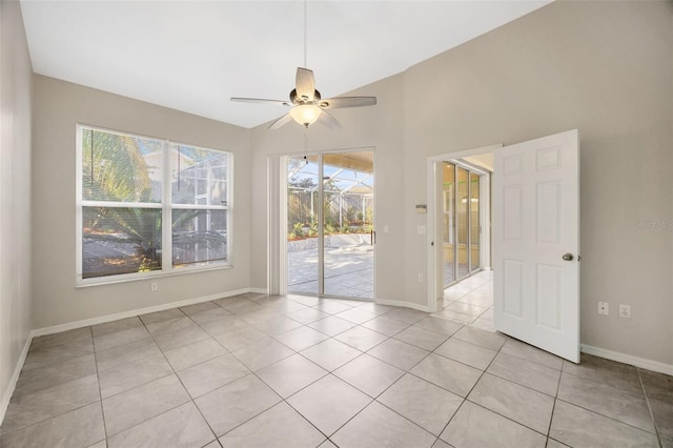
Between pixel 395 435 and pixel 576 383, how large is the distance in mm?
1632

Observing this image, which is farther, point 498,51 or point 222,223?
point 222,223

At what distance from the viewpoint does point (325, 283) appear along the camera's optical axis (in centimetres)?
471

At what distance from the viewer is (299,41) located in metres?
2.97

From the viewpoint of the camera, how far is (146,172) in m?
3.86

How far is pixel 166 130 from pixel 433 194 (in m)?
3.97

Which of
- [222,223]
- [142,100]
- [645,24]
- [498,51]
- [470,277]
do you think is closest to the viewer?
[645,24]

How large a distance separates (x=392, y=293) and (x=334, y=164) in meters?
2.28

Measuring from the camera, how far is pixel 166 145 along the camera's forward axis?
4016 millimetres

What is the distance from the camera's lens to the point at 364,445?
5.14 feet

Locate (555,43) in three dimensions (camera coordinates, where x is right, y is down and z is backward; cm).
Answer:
(223, -183, -275)

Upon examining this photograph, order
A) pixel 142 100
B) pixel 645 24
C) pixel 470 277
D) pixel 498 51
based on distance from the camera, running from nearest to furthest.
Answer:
pixel 645 24, pixel 498 51, pixel 142 100, pixel 470 277

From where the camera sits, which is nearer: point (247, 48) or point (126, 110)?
point (247, 48)

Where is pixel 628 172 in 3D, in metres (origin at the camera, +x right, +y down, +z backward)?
(2.62, -0.46, -2.43)

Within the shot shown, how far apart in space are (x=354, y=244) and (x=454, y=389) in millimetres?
2811

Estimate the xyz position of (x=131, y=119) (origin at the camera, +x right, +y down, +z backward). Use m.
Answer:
(-2.79, -1.43, -3.69)

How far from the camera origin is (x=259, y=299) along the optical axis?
4.48 meters

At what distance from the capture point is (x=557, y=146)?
257 cm

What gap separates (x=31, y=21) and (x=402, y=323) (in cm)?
475

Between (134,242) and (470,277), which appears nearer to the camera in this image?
(134,242)

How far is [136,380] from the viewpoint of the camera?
2.24 metres

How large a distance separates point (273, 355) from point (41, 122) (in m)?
3.68

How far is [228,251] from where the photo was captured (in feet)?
15.5
